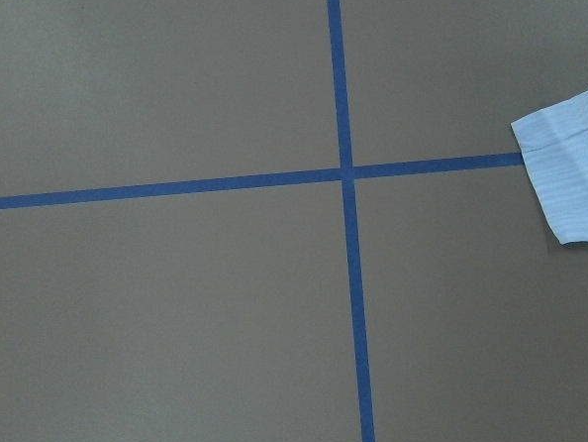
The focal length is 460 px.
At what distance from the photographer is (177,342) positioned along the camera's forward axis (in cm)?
36.9

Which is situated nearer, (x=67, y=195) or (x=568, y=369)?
(x=568, y=369)

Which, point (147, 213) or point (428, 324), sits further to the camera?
point (147, 213)

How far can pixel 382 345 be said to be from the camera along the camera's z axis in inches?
13.95

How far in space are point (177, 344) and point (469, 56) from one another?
1.060 feet

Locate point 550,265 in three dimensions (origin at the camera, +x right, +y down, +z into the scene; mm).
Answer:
(195, 33, 346)

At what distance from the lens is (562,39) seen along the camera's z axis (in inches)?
13.90

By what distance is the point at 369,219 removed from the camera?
36.0 centimetres

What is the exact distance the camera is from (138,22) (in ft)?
1.26

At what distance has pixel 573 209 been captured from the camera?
13.54 inches

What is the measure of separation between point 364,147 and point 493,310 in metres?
0.16

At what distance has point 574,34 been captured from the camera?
1.156 feet

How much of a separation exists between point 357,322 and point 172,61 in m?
0.26

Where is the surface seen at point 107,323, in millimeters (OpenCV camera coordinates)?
(-152, 83, 375)

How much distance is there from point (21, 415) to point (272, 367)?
8.40 inches

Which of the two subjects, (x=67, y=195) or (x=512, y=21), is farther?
(x=67, y=195)

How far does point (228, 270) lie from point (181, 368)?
8.7cm

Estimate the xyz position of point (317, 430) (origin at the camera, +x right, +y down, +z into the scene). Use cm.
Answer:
(1.8, 16.3, 35.5)

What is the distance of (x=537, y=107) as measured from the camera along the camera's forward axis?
353 mm

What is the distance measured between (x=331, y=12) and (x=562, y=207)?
23.5cm

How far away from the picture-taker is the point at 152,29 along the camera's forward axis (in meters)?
0.38
